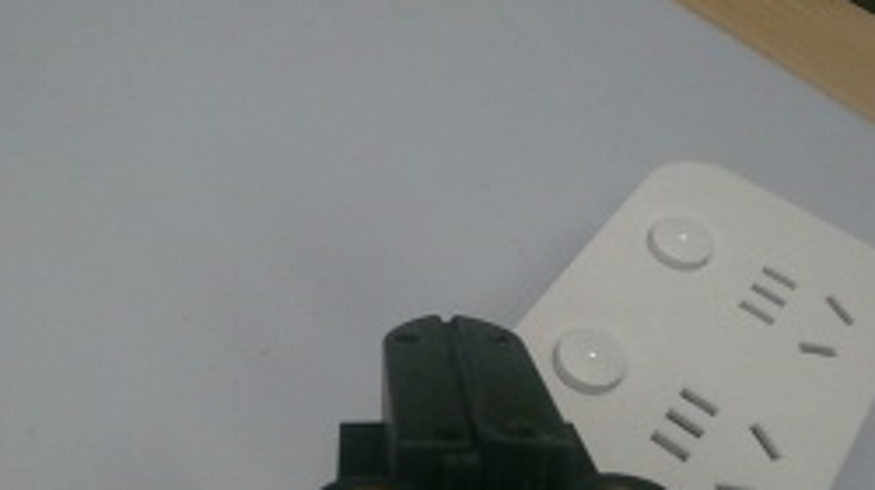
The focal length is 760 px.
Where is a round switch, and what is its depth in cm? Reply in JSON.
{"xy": [589, 351], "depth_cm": 15.9}
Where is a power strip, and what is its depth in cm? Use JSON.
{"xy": [712, 334], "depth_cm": 16.5}
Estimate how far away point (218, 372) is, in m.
0.19
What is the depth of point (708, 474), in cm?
14.6
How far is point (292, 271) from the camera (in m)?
0.21
